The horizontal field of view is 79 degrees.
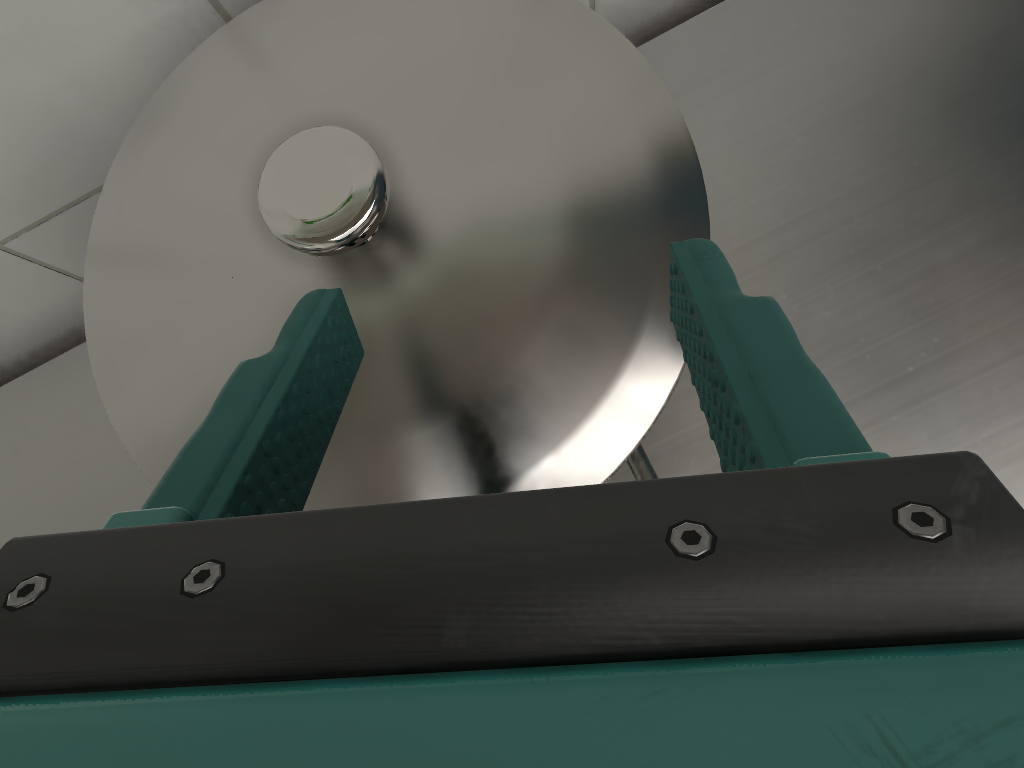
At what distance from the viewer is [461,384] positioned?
0.657 feet

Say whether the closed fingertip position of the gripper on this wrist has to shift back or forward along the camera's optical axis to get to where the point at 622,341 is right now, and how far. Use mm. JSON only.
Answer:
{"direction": "forward", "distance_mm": 52}

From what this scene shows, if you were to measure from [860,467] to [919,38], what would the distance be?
0.487 meters

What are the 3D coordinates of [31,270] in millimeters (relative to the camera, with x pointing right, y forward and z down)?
(-316, 405, -75)

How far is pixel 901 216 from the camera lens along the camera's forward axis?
39.6 centimetres

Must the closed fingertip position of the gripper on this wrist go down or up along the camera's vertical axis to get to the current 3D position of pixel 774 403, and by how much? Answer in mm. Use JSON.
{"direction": "down", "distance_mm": 23}

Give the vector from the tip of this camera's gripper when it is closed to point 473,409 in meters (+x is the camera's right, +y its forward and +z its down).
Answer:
(-0.011, 0.049, 0.029)

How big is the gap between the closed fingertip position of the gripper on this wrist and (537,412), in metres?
0.059

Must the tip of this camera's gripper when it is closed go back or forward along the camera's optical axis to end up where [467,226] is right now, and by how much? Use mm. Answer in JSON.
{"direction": "forward", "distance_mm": 53}

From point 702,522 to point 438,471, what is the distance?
14.9 centimetres

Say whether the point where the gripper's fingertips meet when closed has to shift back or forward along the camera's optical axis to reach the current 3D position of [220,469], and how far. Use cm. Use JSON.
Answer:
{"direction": "back", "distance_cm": 5.2}

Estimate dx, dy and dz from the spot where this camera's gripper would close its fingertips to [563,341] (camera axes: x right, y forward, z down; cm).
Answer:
(1.8, 5.0, 0.6)

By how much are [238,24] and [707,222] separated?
20.5 cm

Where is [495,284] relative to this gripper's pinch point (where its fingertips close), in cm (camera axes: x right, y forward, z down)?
(-0.4, 5.1, -1.2)

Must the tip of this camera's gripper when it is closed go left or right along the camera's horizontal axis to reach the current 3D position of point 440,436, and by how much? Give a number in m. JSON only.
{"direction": "left", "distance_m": 0.022}

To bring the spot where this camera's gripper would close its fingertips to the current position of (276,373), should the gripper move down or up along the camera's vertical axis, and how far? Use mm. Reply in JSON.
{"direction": "down", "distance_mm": 18}

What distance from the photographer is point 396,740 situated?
0.048 m

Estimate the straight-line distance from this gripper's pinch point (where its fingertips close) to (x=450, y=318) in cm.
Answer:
5.3

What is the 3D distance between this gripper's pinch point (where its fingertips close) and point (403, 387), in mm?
65

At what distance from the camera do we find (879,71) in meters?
0.414
